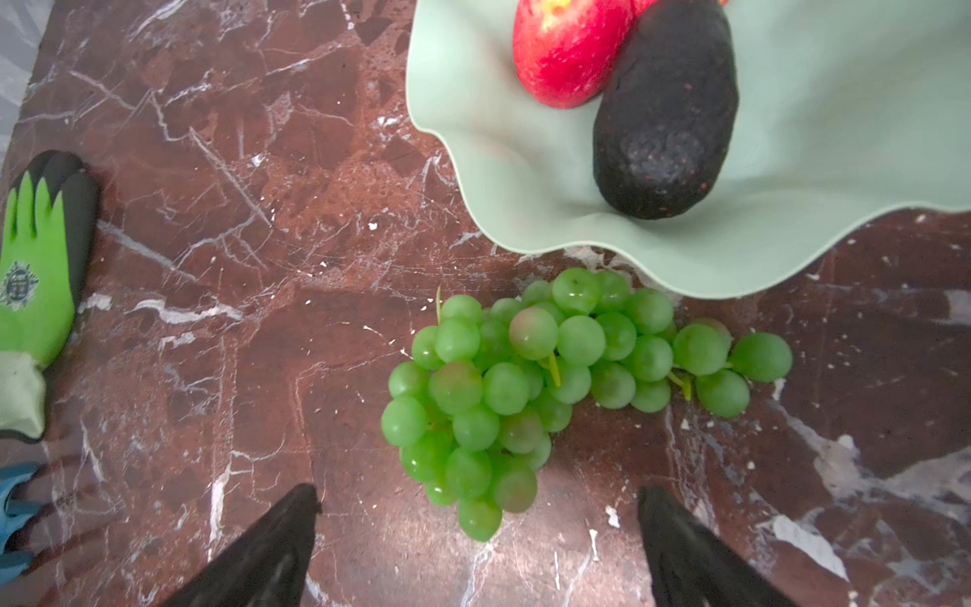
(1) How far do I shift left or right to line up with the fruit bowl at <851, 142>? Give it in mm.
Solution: 149 millimeters to the right
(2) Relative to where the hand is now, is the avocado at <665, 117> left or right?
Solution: Right
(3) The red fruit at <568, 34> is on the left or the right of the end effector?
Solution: Right
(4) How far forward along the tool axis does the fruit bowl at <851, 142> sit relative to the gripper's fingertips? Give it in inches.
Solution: Approx. 3.3 inches
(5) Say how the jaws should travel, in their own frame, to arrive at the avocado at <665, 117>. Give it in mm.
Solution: 75 millimeters to the right / 89 millimeters up / 84 millimeters forward
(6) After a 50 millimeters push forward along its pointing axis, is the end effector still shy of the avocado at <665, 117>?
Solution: Yes
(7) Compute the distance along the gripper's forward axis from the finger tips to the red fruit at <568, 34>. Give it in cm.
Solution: Approx. 12.3 centimeters
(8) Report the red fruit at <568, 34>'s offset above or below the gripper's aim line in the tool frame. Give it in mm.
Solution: 120 millimeters up
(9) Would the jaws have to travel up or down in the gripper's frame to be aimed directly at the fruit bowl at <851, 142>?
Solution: Up
